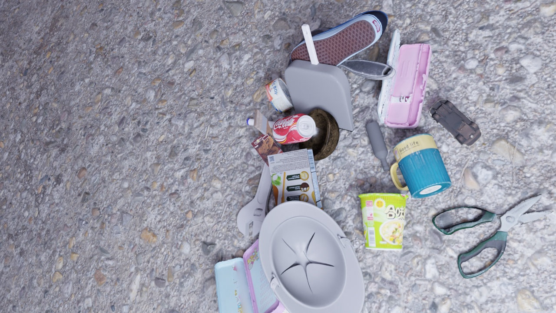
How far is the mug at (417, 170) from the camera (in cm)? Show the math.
Endpoints: (406, 138), (429, 196)
True size: about 12.5 cm
Size in the image = sqrt((429 - 406)^2 + (196 - 138)^2) = 62 px
Focal length: about 400 px
Depth = focal length * true size / size in the image = 400 * 12.5 / 62 = 80.6 cm
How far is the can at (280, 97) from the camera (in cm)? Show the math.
Endpoints: (271, 81), (286, 110)
True size: about 8.4 cm
Size in the image = sqrt((286 - 271)^2 + (110 - 81)^2) = 33 px
Depth = focal length * true size / size in the image = 400 * 8.4 / 33 = 101.8 cm
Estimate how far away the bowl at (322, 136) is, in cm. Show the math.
Endpoints: (329, 113), (314, 160)
True size: about 11.6 cm
Size in the image = sqrt((329 - 314)^2 + (160 - 113)^2) = 49 px
Depth = focal length * true size / size in the image = 400 * 11.6 / 49 = 94.7 cm
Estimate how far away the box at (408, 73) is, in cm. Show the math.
Endpoints: (412, 44), (395, 127)
True size: about 18.4 cm
Size in the image = sqrt((412 - 395)^2 + (127 - 44)^2) = 85 px
Depth = focal length * true size / size in the image = 400 * 18.4 / 85 = 86.6 cm
